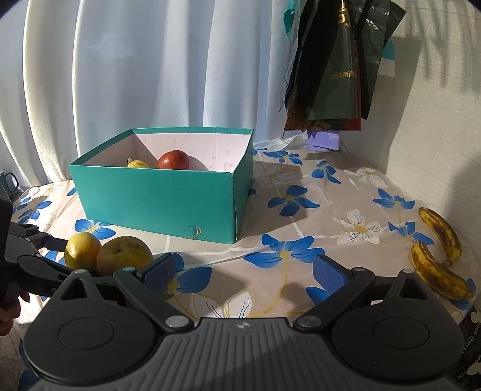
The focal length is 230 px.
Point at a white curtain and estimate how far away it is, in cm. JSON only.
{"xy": [150, 60], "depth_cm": 42.2}
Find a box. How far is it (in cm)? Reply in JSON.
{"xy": [156, 198], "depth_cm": 28.2}
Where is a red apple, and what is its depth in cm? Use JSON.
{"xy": [173, 159], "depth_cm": 41.9}
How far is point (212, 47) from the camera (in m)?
0.450
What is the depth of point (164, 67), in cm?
44.6
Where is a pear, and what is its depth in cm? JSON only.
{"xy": [83, 250], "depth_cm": 21.2}
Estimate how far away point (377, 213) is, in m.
0.367
